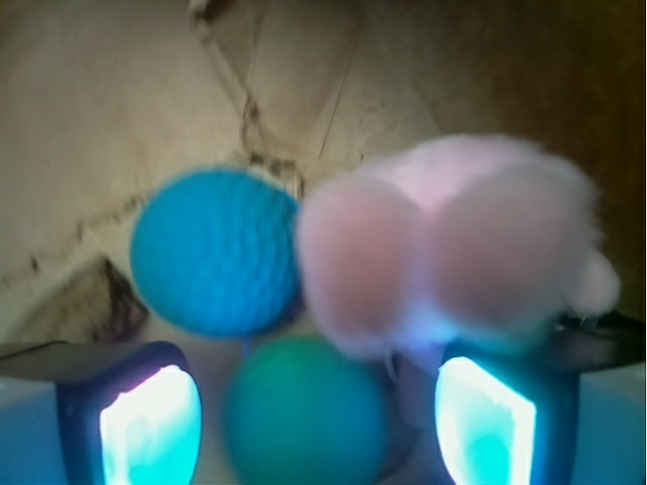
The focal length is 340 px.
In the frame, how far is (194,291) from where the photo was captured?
0.08m

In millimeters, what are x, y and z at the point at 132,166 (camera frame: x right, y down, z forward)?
(-53, -25, 100)

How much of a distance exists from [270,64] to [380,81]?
34 mm

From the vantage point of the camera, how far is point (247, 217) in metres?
0.08

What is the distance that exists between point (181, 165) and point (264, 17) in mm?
52

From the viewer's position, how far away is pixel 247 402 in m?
0.08

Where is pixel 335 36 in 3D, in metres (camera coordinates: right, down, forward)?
(0.009, -0.065, 0.101)

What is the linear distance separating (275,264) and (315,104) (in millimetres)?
52

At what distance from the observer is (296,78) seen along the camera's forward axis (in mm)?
100

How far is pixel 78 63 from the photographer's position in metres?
0.10

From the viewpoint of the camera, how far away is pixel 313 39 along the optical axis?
0.10 metres

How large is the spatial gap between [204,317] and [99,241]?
4.4 cm

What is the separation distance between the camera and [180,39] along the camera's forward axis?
103 mm

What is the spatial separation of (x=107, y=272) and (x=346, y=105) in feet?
0.28

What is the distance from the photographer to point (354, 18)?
101 mm

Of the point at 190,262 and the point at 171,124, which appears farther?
the point at 171,124

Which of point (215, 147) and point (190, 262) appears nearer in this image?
point (190, 262)

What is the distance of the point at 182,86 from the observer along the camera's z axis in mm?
102

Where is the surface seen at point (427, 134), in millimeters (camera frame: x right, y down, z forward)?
(37, -35, 101)
